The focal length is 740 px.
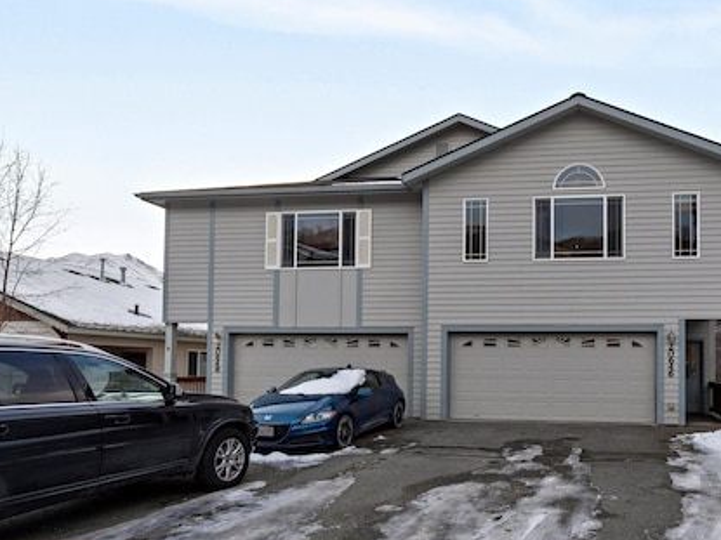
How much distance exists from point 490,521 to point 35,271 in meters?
17.9

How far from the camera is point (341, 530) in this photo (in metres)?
6.37

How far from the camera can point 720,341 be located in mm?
39636

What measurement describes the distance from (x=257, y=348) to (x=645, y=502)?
11.6 m

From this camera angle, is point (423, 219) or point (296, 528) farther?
point (423, 219)

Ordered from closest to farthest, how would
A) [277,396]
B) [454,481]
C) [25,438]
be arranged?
[25,438] → [454,481] → [277,396]

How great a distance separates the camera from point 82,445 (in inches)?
257

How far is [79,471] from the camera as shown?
648 centimetres

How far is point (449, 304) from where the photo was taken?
15591 millimetres

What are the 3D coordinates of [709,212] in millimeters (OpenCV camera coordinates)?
(6969, -1144, 14153)

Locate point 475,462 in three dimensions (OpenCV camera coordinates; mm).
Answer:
(1523, 2552, 9703)

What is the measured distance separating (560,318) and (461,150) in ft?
13.4

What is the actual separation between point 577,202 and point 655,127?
7.00 feet

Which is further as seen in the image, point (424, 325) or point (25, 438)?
point (424, 325)

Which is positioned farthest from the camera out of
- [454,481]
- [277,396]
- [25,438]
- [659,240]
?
[659,240]

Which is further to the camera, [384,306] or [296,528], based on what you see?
[384,306]

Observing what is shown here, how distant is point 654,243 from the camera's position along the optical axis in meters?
14.4

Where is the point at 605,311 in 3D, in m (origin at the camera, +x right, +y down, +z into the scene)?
(4.97, 0.85, 14.60)

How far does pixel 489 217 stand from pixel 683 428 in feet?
18.6

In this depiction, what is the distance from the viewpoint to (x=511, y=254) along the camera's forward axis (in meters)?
15.3

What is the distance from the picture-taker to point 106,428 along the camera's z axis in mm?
6790

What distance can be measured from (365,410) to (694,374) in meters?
10.00

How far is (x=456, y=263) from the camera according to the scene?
51.2 feet
